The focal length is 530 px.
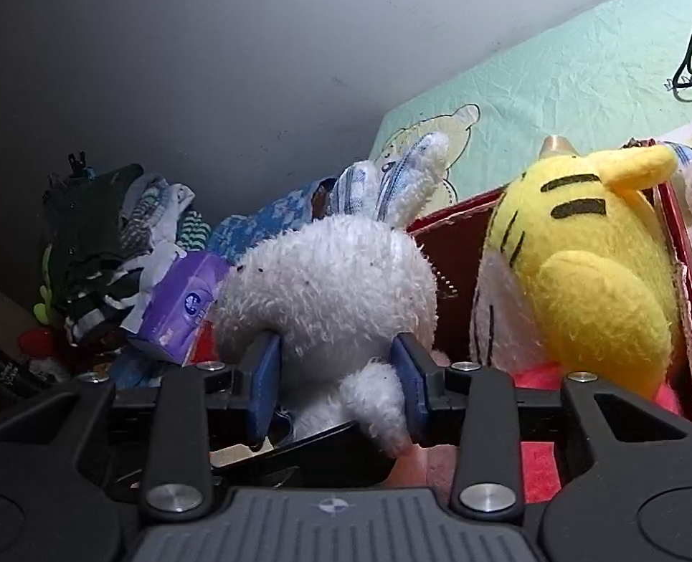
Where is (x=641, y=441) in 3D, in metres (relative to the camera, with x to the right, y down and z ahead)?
(0.048, 0.028, 0.076)

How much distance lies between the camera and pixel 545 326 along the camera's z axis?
13.1 centimetres

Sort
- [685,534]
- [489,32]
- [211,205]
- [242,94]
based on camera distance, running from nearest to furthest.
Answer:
[685,534]
[489,32]
[242,94]
[211,205]

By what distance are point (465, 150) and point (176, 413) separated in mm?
493

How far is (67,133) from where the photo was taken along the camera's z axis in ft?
3.02

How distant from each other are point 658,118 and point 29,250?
1.51 metres

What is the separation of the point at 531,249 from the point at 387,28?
22.29 inches

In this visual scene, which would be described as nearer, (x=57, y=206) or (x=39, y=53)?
(x=39, y=53)

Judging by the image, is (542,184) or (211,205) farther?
(211,205)

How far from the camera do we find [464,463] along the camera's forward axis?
0.07 metres

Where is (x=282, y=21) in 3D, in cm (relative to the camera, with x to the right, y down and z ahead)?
(-8.4, -34.0, 64.3)

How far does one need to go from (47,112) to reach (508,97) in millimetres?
847

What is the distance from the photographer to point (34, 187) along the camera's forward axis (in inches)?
43.06

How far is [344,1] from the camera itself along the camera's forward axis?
601 mm

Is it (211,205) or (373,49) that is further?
(211,205)

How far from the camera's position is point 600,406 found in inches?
3.27

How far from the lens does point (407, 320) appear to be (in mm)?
141

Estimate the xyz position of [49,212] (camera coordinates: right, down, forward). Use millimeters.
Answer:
(-645, -133, 1033)

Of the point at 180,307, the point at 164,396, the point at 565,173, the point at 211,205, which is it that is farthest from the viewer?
the point at 211,205

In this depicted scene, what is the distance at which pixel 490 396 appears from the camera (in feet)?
0.29

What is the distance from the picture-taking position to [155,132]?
0.86 meters

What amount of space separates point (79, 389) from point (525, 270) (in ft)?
0.38

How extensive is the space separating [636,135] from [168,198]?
684 millimetres
